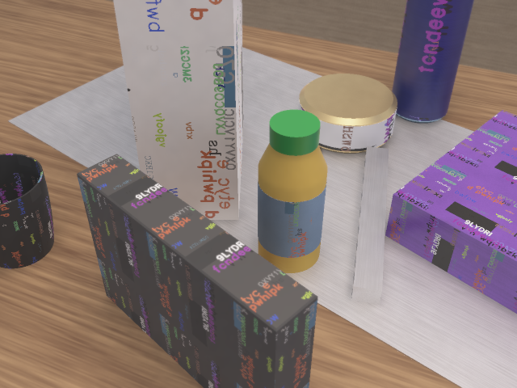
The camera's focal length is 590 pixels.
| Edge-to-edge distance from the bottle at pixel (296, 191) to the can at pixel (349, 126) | 10.1 cm |
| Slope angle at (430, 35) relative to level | 90° |
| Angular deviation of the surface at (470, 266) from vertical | 0° |
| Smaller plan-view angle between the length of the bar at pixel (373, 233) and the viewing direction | 11° |
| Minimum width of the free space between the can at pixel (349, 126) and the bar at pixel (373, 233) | 0.5 cm |
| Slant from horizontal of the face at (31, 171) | 88° |
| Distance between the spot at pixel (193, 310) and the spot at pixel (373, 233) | 16.6 cm |
